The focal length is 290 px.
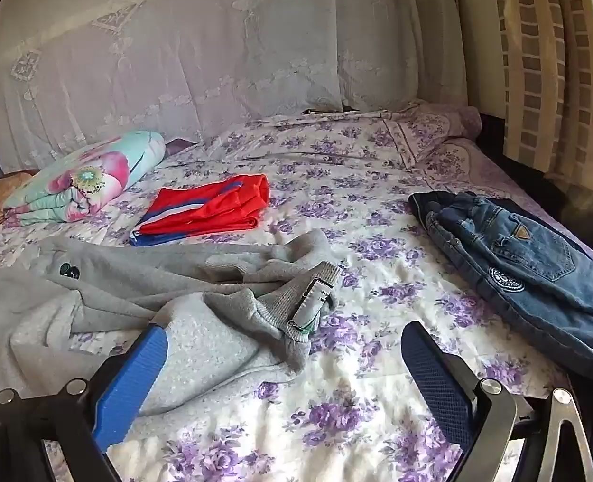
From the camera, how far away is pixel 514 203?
1.568 ft

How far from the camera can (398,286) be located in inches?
12.86

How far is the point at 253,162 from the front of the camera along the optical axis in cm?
74.2

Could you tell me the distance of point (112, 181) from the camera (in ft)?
1.986

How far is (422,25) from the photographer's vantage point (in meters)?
0.680

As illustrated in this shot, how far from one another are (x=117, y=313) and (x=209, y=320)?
0.400 ft

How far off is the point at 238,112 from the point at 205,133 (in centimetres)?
13.5

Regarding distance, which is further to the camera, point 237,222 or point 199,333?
point 237,222

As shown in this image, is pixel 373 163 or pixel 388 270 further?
pixel 373 163

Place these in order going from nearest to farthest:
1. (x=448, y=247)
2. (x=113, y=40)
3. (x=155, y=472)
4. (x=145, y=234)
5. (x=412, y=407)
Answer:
(x=155, y=472) < (x=412, y=407) < (x=448, y=247) < (x=145, y=234) < (x=113, y=40)

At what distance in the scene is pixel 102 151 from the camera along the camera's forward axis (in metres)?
0.671

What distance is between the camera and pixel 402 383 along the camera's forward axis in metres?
0.214

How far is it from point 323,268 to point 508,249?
263 millimetres

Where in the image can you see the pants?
[117,295]

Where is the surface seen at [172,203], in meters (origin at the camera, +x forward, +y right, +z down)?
(0.512, -0.231, -0.072)

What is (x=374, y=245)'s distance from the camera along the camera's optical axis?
1.348 feet

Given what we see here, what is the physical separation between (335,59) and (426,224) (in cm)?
57.6

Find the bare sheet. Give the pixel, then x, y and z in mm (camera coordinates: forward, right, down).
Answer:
[307, 442], at (177, 10, 147)

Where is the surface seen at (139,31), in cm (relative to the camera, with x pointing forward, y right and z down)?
(67.2, -50.4, -68.9)
